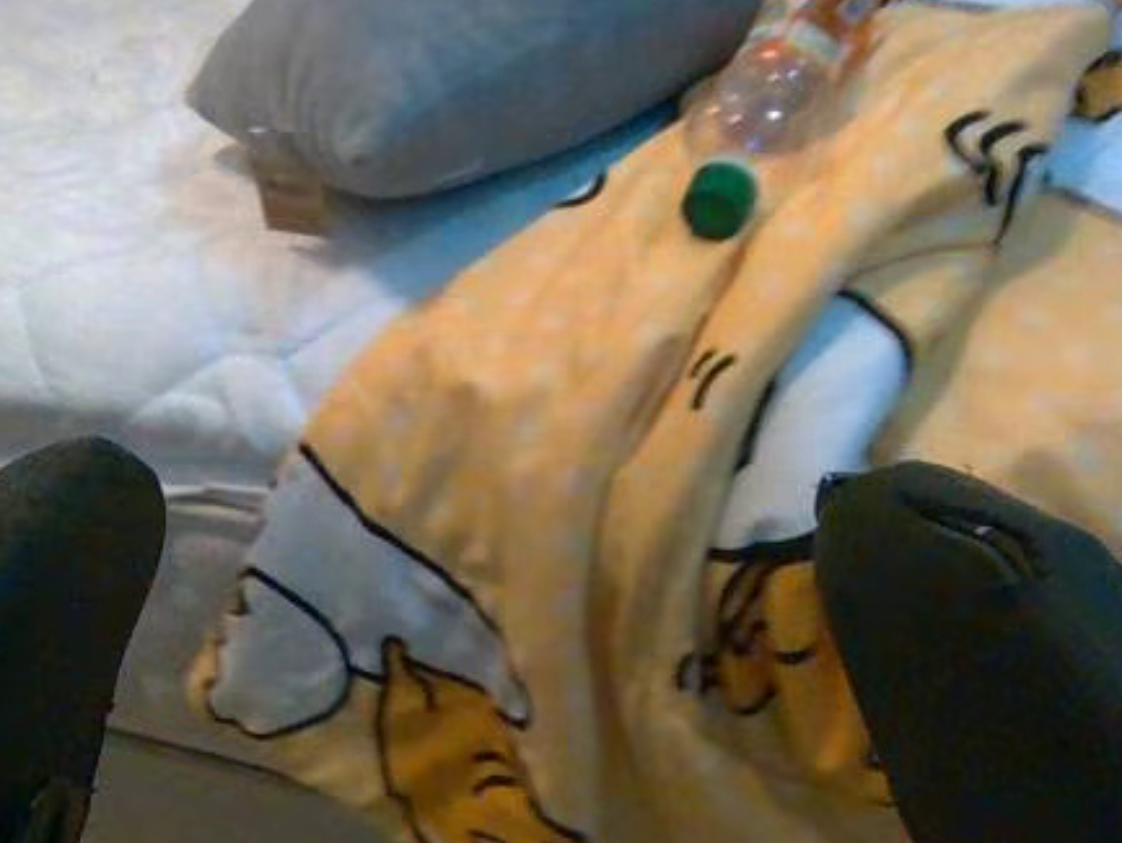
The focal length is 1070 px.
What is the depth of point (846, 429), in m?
0.42
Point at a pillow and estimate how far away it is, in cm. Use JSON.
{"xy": [514, 9], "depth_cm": 53.9}
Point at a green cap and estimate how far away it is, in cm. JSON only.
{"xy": [721, 195], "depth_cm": 45.3}
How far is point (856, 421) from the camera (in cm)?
41.5
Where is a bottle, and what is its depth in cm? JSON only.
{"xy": [755, 112], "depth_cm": 50.3}
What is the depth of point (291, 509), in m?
0.55
